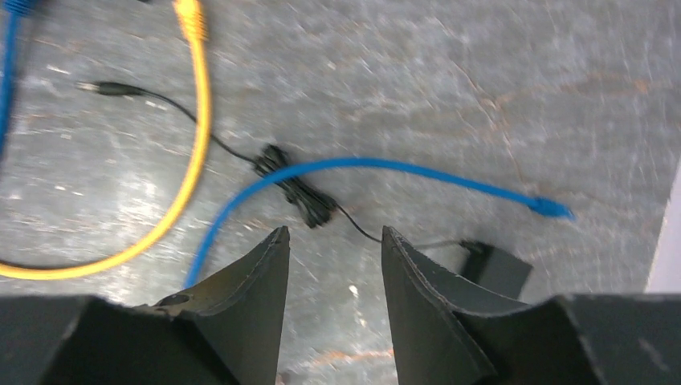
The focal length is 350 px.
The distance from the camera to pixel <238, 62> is 23.0 centimeters.
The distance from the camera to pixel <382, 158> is 24.5 centimeters.
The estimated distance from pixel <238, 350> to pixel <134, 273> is 19.4 centimeters.
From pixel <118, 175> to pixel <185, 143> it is 4.7 centimeters.
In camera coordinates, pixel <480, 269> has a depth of 23.8 centimeters.
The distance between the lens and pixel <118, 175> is 22.3 centimeters.
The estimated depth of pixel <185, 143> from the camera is 22.8 centimeters.
